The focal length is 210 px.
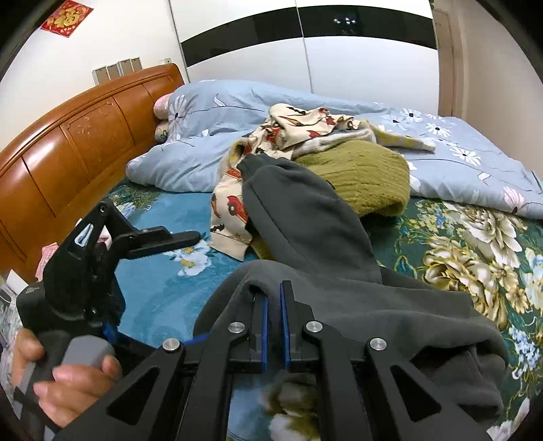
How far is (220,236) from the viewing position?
41.8 cm

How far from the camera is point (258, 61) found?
117.4 centimetres

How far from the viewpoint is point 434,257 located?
0.962 feet

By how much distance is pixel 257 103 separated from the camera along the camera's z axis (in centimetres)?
82.6

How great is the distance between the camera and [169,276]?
398 mm

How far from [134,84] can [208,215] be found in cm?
113.7

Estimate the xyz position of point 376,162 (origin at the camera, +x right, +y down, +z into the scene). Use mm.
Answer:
(173, -115, 292)

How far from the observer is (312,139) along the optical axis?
39.2 cm

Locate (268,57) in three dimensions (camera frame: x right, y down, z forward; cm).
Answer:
(-1.0, -130.9, 113.1)

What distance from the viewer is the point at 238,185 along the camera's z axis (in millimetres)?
405

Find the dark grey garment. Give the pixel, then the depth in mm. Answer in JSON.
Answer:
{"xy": [305, 217], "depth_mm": 305}

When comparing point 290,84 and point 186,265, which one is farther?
point 290,84

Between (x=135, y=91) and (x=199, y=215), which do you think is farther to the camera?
(x=135, y=91)

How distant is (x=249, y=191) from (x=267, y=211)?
0.178ft

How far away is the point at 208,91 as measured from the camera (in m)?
0.811

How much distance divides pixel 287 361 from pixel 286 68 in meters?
1.684

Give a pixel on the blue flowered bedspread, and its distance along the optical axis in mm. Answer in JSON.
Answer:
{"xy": [163, 288], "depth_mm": 376}

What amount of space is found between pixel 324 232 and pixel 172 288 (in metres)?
0.306

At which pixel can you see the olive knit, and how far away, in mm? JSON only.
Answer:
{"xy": [367, 176], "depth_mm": 288}

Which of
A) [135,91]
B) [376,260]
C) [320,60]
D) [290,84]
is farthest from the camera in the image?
[290,84]
